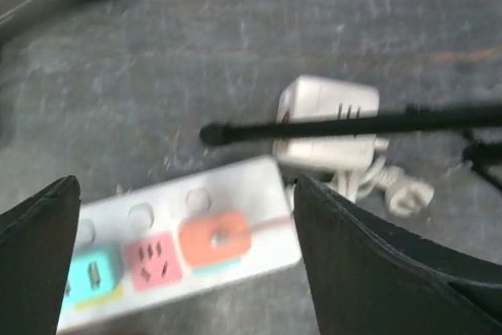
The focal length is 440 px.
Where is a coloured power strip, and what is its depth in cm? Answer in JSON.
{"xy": [169, 240], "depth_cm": 30.4}
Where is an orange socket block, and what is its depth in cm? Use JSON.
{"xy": [215, 237], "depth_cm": 26.2}
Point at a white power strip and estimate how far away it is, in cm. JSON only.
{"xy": [317, 98], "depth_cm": 29.4}
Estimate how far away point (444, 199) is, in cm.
34.8
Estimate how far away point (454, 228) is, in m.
0.345
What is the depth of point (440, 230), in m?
0.344
